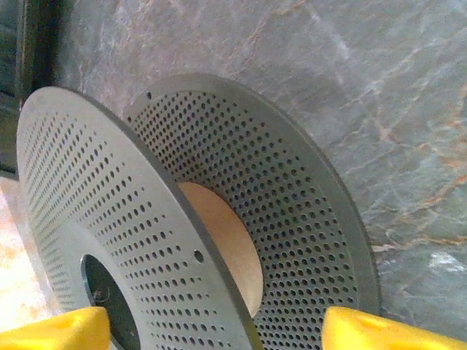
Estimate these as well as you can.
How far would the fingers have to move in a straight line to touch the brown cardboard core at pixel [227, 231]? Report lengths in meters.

0.066 meters away.

